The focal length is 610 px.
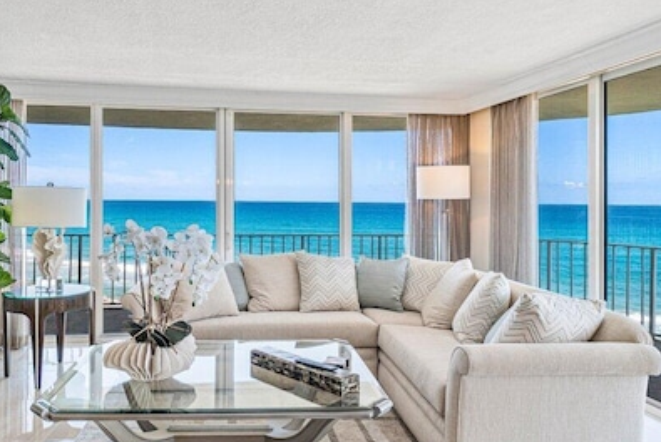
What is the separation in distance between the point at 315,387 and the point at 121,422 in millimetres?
875

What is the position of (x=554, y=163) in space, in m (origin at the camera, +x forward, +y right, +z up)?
(5.00, 1.76, 0.46)

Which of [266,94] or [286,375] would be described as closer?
[286,375]

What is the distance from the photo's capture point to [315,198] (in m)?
6.06

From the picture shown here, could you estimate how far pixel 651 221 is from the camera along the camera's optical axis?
403cm

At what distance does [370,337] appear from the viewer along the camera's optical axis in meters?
4.22

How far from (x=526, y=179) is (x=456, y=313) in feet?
5.71

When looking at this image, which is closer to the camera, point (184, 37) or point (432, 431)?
point (432, 431)

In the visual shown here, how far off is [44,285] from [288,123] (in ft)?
8.82

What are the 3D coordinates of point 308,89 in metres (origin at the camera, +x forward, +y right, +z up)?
(5.51, -0.21, 1.20)

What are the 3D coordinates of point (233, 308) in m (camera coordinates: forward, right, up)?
(4.37, -0.71, -0.63)

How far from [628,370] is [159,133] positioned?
432 cm

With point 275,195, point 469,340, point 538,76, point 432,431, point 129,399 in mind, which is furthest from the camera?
point 275,195

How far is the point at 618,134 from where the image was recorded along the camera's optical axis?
169 inches

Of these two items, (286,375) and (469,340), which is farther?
(469,340)

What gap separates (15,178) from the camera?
16.8ft

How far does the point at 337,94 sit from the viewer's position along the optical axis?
5778 mm

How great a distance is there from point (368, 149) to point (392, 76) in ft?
4.07

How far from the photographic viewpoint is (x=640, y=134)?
4.10 metres

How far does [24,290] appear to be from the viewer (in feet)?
14.1

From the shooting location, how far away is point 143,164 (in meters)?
5.61

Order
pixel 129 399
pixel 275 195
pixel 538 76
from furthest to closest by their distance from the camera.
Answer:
pixel 275 195 → pixel 538 76 → pixel 129 399

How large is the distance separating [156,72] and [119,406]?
3.05 meters
